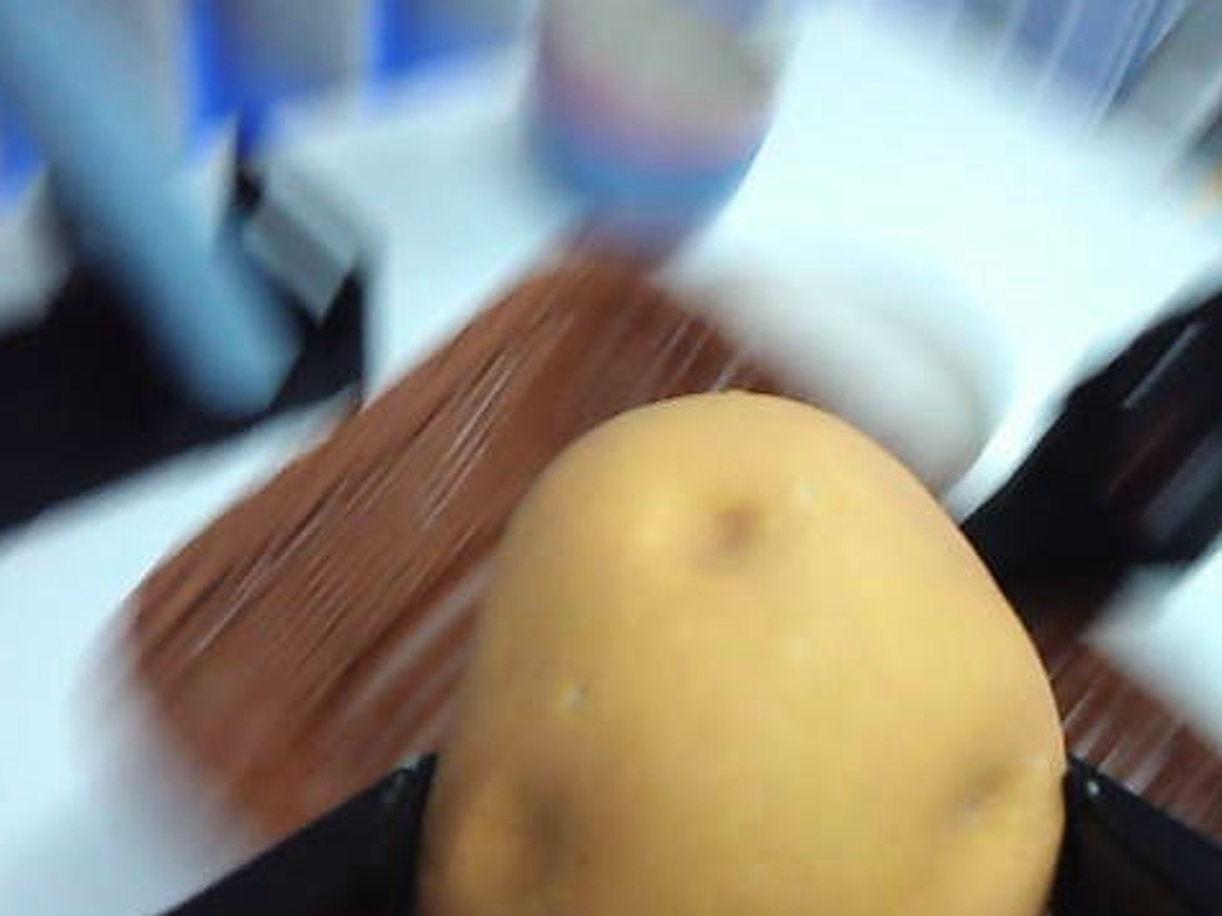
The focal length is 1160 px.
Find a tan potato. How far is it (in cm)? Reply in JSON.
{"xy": [744, 819], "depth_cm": 9.1}
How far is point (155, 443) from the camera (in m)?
0.520
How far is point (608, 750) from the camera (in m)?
0.094
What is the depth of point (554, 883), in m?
0.095
